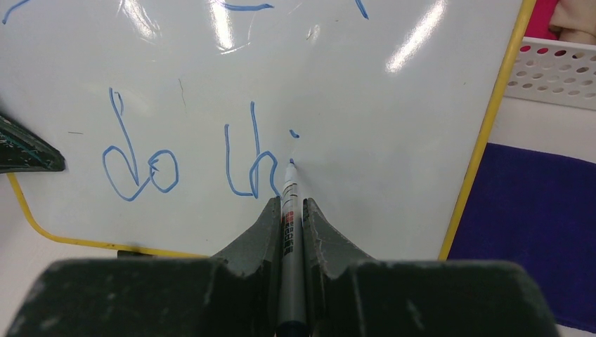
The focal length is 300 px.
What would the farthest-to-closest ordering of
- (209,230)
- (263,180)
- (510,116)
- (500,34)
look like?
(510,116) > (209,230) > (263,180) > (500,34)

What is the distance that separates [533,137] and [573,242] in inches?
4.48

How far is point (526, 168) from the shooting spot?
28.8 cm

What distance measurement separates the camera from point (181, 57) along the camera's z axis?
0.191 meters

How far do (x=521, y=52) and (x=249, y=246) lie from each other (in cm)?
32.9

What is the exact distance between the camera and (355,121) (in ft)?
0.644

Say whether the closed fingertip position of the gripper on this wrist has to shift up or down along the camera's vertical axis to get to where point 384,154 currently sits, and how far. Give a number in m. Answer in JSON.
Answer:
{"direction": "up", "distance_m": 0.027}

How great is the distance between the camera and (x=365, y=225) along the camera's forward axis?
0.228m

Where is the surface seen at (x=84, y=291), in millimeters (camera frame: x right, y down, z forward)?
(-22, 13, 32)

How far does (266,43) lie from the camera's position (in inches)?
7.15

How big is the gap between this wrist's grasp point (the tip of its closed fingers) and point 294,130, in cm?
6.9

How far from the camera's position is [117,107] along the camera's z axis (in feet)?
0.697

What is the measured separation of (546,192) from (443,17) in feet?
0.704

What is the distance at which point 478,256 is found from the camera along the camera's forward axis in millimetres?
265

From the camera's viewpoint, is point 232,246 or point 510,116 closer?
point 232,246

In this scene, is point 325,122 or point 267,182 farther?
point 267,182

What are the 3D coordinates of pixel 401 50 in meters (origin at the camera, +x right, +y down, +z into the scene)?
(0.061, -0.069, 0.175)

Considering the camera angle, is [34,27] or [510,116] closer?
[34,27]

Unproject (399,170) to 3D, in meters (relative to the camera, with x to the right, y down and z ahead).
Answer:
(0.070, 0.001, 0.207)

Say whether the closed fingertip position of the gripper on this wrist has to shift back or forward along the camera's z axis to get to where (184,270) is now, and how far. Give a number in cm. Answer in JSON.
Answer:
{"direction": "back", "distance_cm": 11.6}

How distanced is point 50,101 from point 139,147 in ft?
0.226

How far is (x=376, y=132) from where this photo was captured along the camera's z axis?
0.198 metres

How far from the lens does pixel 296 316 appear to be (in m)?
0.075

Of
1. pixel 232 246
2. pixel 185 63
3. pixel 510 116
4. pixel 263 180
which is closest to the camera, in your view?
pixel 232 246

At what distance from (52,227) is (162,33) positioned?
0.209 m

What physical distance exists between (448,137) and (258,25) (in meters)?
0.136

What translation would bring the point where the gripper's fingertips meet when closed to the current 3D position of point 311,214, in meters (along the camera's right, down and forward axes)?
(0.007, 0.001, -0.032)
